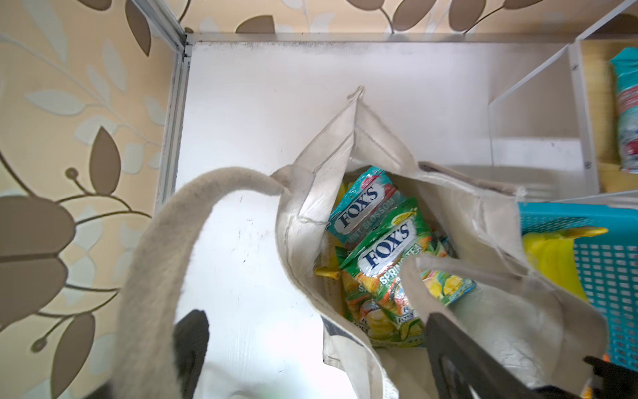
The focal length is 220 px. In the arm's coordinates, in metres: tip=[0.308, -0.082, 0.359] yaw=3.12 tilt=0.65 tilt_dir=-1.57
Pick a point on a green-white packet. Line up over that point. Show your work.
Green-white packet: at (383, 248)
Spot straight below the gripper: (318, 267)
Error right in the picture ≈ 0.084 m
Error up in the picture ≈ 0.028 m
Picture right, in the arm's axes = (cos(yaw), sin(yaw)) = (cos(3.12), sin(3.12)) = (-1.000, 0.022)
Picture up, in the arm's axes = (-sin(yaw), cos(yaw)) = (-0.022, -1.000)
Move = error right × picture right + error up × picture up = 0.084 × (-1.000, 0.022) + 0.028 × (-0.022, -1.000) = (-0.085, -0.026) m
Target = tip + move = (0.308, -0.082) + (-0.085, -0.026) = (0.223, -0.108) m
Length of the move = √((-0.085)² + (-0.026)²) = 0.089 m
Lined up already (within 0.02 m)? 0.089 ≥ 0.02, so no
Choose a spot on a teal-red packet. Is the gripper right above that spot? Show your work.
Teal-red packet: at (366, 203)
Spot straight below the gripper: (318, 267)
Error right in the picture ≈ 0.075 m
Error up in the picture ≈ 0.092 m
Picture right, in the arm's axes = (cos(yaw), sin(yaw)) = (cos(3.12), sin(3.12)) = (-1.000, 0.022)
Picture up, in the arm's axes = (-sin(yaw), cos(yaw)) = (-0.022, -1.000)
Move = error right × picture right + error up × picture up = 0.075 × (-1.000, 0.022) + 0.092 × (-0.022, -1.000) = (-0.077, -0.090) m
Target = tip + move = (0.308, -0.082) + (-0.077, -0.090) = (0.231, -0.172) m
Length of the move = √((-0.077)² + (-0.090)²) = 0.118 m
Lined up (within 0.02 m)? 0.118 ≥ 0.02, so no
